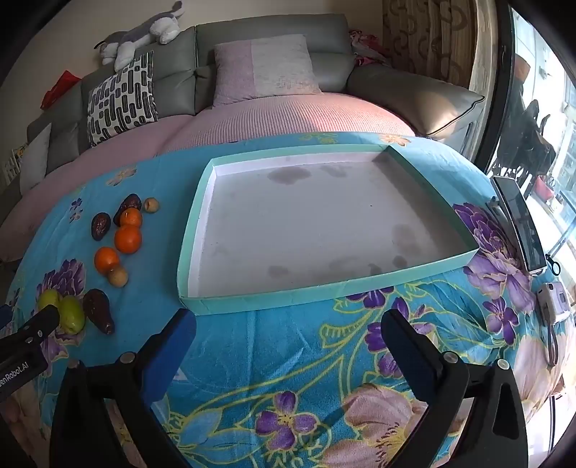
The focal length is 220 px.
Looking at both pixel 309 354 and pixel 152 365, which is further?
pixel 309 354

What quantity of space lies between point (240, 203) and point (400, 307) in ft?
0.709

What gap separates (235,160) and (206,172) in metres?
0.050

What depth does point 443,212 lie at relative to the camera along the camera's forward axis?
222mm

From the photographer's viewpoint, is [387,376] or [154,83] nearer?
[387,376]

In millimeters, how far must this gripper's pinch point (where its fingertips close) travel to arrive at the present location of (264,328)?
52

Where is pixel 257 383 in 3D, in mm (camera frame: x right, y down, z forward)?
(-21, 98, 137)

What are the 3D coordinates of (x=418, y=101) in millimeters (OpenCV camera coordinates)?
(394, -436, 463)

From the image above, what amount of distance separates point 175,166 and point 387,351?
0.434 meters

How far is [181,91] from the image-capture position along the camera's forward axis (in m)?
0.746

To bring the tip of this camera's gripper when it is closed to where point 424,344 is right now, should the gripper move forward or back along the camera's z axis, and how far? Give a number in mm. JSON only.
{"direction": "back", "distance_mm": 61}

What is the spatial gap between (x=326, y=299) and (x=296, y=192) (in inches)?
6.02

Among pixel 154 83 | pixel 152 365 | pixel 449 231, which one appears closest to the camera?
pixel 152 365

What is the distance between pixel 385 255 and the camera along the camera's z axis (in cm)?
20.6

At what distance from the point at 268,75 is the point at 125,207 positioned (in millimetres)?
695

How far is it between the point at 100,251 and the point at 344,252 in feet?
0.912

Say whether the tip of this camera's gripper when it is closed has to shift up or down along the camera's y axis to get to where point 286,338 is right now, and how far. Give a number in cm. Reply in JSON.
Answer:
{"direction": "down", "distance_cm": 3.4}

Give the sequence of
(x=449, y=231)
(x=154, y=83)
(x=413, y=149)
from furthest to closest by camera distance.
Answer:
1. (x=154, y=83)
2. (x=413, y=149)
3. (x=449, y=231)

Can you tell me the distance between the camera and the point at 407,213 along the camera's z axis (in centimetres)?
24.4

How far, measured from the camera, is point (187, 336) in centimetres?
9.2

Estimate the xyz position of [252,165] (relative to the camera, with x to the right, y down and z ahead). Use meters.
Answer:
(-0.051, -0.124, 0.315)

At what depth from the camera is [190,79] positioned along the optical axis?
0.744 metres

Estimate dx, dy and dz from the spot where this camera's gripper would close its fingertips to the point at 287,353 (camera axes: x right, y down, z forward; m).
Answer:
(-0.001, 0.043, 0.023)

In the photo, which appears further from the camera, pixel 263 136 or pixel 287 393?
pixel 263 136

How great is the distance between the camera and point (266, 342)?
159 mm

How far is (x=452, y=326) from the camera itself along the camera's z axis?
15.1 centimetres

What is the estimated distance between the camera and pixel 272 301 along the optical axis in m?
0.166
